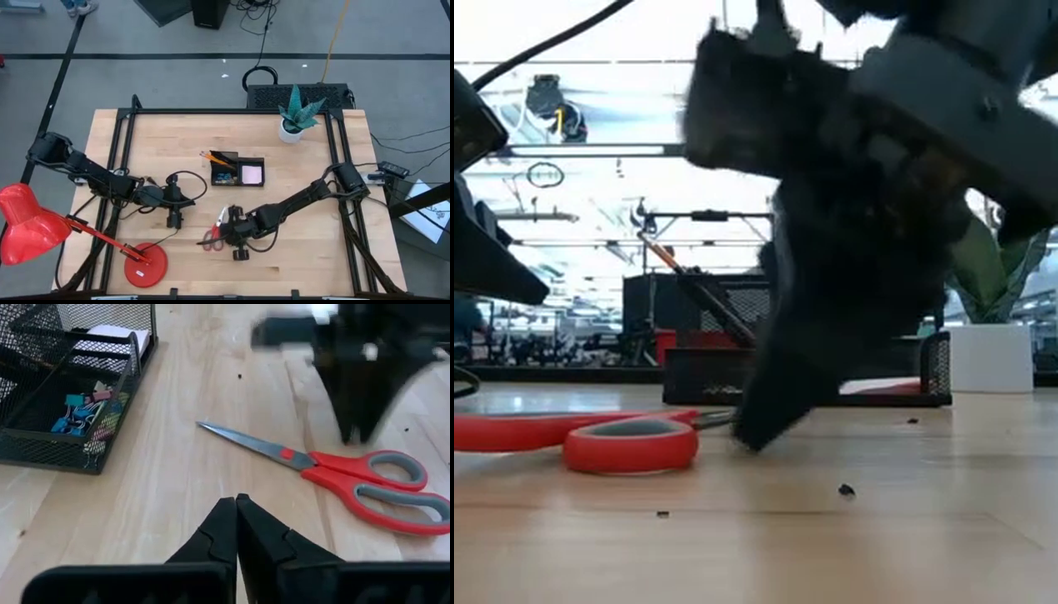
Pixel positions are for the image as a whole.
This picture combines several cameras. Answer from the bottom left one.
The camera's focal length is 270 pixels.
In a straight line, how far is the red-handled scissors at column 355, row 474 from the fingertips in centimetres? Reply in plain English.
The red-handled scissors at column 355, row 474 is located 14.3 cm from the end effector's fingertips.

